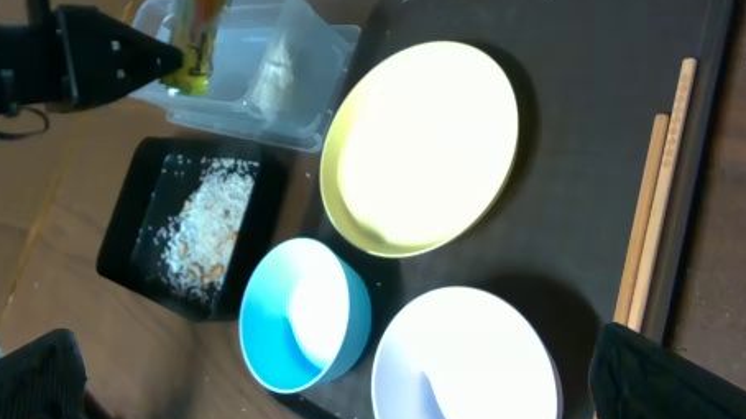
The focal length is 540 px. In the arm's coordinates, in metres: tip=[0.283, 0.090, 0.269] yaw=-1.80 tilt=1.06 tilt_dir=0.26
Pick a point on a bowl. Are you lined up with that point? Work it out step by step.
Bowl: pixel (304, 306)
Spot straight below the gripper: (662, 415)
Offset right in the picture: about -0.253 m
Offset up in the picture: about 0.092 m
Picture right, in the arm's axes = (cos(yaw), sin(yaw)) = (cos(-1.80), sin(-1.80)) = (-0.227, -0.974)
Picture up, in the arm's axes = (-sin(yaw), cos(yaw)) = (0.974, -0.227)
Move = offset right * picture right + offset up * picture up = -0.253 * (-0.227, -0.974) + 0.092 * (0.974, -0.227) = (0.147, 0.226) m
Goal = tip + move = (0.283, 0.090) + (0.147, 0.226) = (0.430, 0.316) m
Distance to move = sqrt(0.147^2 + 0.226^2) = 0.270 m
Lined up (within 0.02 m)? 0.270 >= 0.02, so no
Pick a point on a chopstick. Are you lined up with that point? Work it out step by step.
Chopstick: pixel (663, 155)
Spot straight below the gripper: (662, 415)
Offset right in the picture: about 0.035 m
Offset up in the picture: about 0.143 m
Picture right, in the arm's axes = (cos(yaw), sin(yaw)) = (cos(-1.80), sin(-1.80)) = (-0.227, -0.974)
Picture up, in the arm's axes = (-sin(yaw), cos(yaw)) = (0.974, -0.227)
Move = offset right * picture right + offset up * picture up = 0.035 * (-0.227, -0.974) + 0.143 * (0.974, -0.227) = (0.131, -0.067) m
Goal = tip + move = (0.283, 0.090) + (0.131, -0.067) = (0.414, 0.023) m
Distance to move = sqrt(0.131^2 + (-0.067)^2) = 0.147 m
Lined up (within 0.02 m)? 0.147 >= 0.02, so no
